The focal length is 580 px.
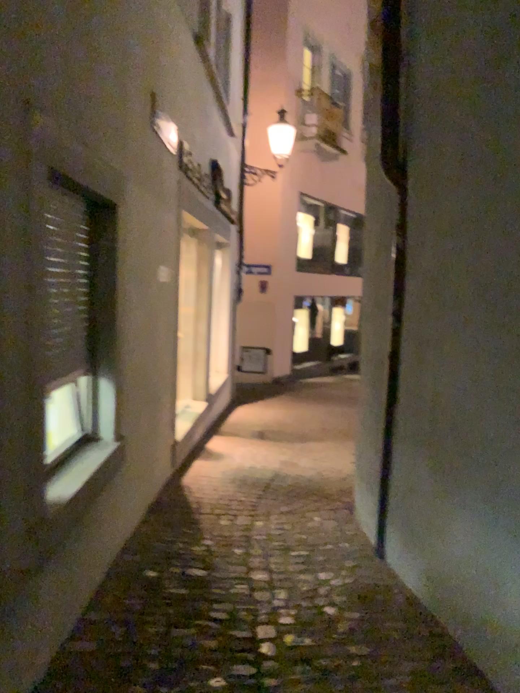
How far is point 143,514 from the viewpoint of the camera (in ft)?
12.1

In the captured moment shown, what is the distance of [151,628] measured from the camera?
235 cm

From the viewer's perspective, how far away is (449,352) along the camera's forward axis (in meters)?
2.35

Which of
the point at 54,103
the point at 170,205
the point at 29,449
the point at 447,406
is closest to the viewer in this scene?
the point at 29,449

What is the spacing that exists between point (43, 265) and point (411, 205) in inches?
65.6

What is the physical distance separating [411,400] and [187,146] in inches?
126

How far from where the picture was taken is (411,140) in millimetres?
2693

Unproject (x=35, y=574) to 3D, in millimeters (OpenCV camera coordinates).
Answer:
(-734, 772, 1899)

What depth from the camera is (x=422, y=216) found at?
2602 millimetres

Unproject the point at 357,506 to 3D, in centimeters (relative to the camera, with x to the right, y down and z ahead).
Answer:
(56, 95, 327)

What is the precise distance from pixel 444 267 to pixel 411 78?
0.97 meters

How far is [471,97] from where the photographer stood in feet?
6.86

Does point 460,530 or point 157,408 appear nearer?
point 460,530

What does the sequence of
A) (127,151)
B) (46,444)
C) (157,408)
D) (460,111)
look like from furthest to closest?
(157,408)
(127,151)
(46,444)
(460,111)

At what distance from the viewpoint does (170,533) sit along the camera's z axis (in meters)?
3.40

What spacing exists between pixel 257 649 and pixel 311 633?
0.83 feet

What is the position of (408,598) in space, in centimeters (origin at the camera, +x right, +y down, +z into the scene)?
(68, 118, 264)

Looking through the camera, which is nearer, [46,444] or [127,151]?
[46,444]

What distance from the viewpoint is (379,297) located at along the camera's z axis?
3176 millimetres

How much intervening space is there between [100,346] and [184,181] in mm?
2502

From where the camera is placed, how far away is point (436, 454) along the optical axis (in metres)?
2.47

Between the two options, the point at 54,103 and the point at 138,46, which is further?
the point at 138,46

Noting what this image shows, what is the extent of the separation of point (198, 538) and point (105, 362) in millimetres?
1198
